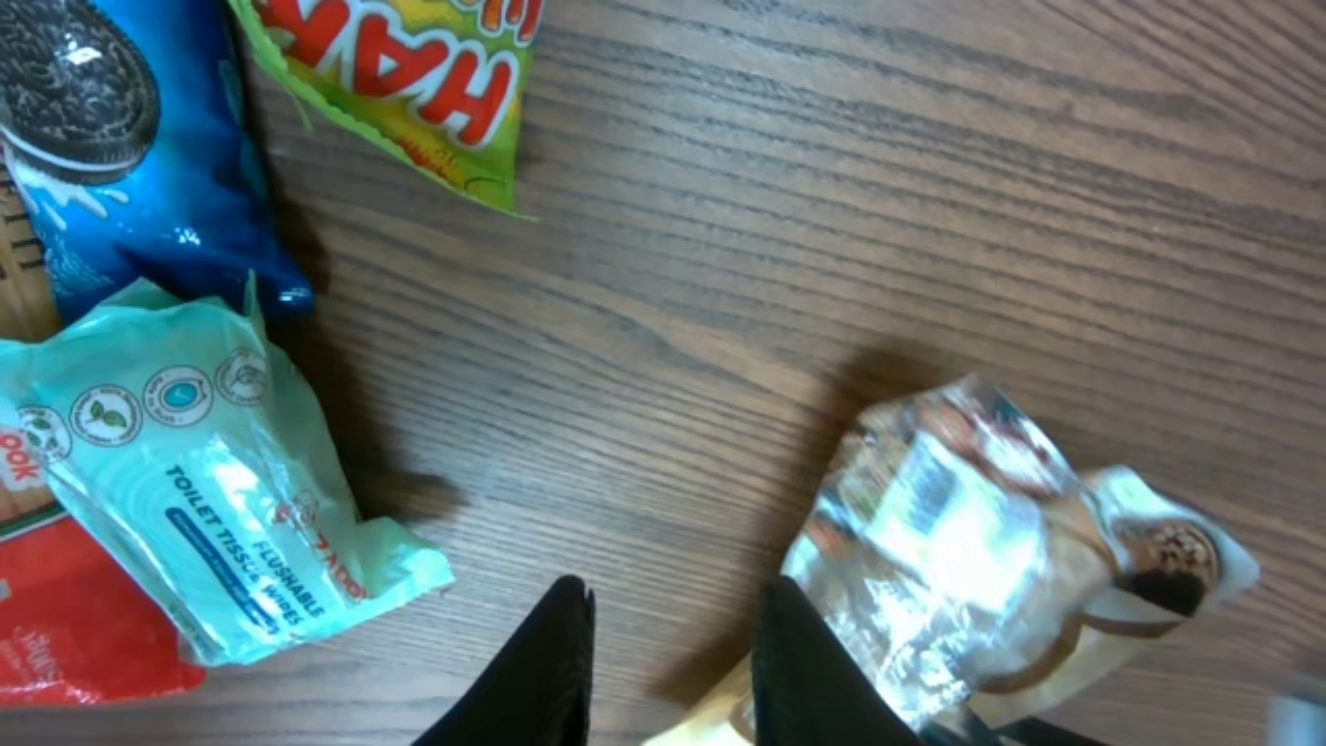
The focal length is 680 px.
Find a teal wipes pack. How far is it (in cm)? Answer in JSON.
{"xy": [162, 407], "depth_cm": 15.4}
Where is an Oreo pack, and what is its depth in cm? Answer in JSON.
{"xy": [131, 156], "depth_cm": 14.4}
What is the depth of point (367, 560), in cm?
19.8
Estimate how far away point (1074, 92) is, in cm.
20.3
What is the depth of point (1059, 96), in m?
0.203
